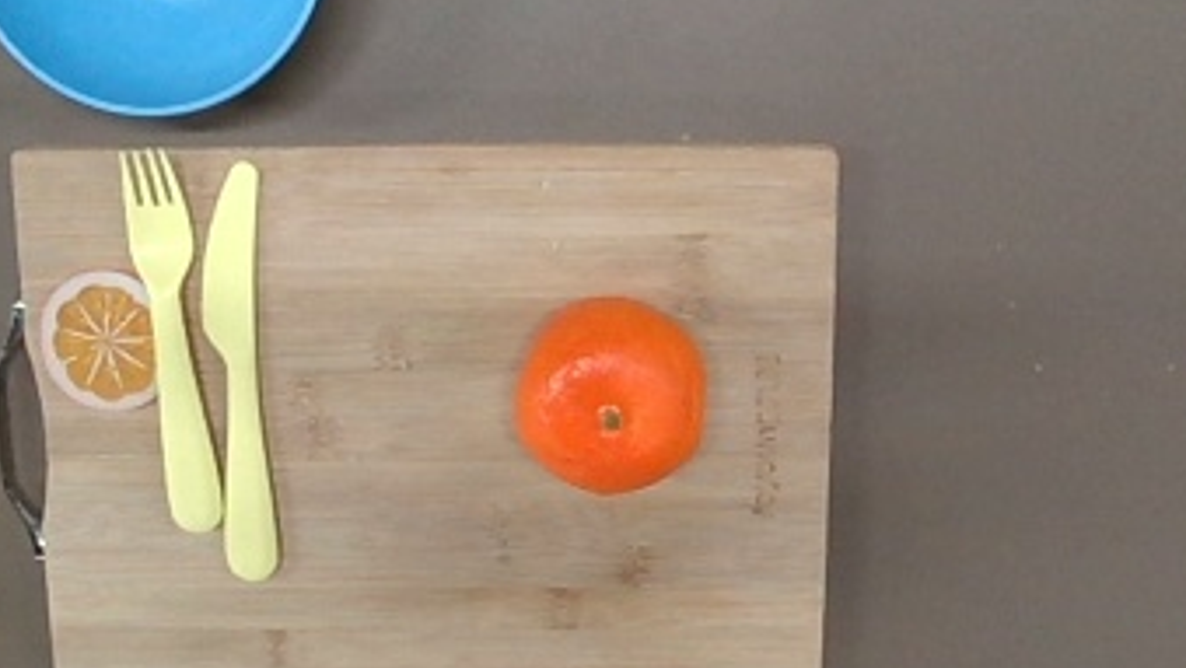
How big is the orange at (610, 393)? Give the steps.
True size: about 7.2 cm
Edge pixels: (610, 299), (610, 491)
Size in pixels = 491 - 299 = 192 px
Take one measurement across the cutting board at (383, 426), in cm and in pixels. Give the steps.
True size: about 32.2 cm
Edge pixels: (47, 426), (827, 426)
Size in pixels = 827 - 47 = 780 px
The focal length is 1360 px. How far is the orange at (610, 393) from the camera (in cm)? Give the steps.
Distance from the camera = focal length * true size / size in pixels = 1360 * 7.2 / 192 = 51.0 cm
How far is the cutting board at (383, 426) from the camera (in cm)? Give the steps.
Distance from the camera = focal length * true size / size in pixels = 1360 * 32.2 / 780 = 56.1 cm
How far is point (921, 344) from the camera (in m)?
0.562
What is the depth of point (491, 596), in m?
0.572
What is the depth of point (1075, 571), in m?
0.579
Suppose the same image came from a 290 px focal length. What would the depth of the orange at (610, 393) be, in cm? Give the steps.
Distance from the camera = focal length * true size / size in pixels = 290 * 7.2 / 192 = 10.9 cm
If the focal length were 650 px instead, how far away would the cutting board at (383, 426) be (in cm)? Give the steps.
Distance from the camera = focal length * true size / size in pixels = 650 * 32.2 / 780 = 26.8 cm
